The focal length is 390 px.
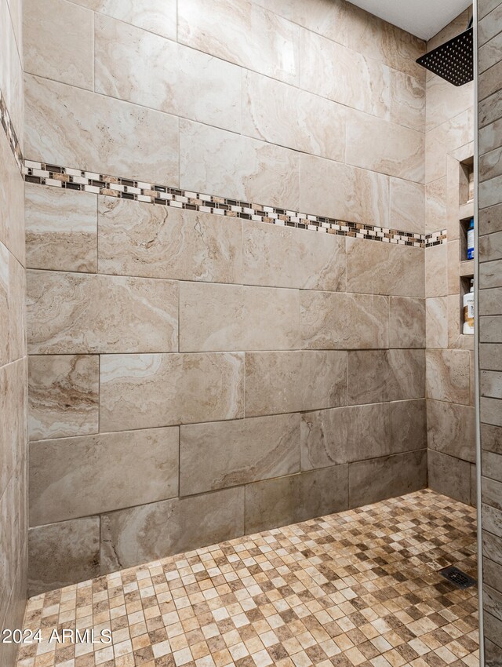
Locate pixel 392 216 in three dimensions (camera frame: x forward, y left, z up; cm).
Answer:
(211, -78, 64)

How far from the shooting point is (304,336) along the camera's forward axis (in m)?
1.84

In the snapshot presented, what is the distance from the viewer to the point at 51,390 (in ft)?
4.44

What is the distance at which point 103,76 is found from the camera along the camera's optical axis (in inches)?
56.1

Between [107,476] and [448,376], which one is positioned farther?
[448,376]

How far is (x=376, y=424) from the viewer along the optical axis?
205cm

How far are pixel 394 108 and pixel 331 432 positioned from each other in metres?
1.78

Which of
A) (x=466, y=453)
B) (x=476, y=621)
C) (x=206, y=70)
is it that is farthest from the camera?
(x=466, y=453)

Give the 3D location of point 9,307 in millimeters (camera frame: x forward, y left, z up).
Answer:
(986, 619, 67)

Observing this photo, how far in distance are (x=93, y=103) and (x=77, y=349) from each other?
90 cm

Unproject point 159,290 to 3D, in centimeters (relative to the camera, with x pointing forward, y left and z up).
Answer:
(152, 36, 17)

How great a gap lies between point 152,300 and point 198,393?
42 cm

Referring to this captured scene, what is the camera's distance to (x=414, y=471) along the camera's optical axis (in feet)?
7.18

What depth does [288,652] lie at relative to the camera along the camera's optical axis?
3.56 ft

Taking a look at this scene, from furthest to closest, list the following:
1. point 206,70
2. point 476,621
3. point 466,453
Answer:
1. point 466,453
2. point 206,70
3. point 476,621

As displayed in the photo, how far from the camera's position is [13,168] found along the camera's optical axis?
108 cm

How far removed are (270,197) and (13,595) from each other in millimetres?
1666

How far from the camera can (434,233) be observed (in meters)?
2.19

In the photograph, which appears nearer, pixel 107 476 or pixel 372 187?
pixel 107 476

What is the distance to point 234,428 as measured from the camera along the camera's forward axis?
1673 millimetres

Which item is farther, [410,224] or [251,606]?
[410,224]

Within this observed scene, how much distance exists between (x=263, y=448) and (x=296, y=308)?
2.16 feet

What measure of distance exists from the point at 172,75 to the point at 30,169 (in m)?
0.68
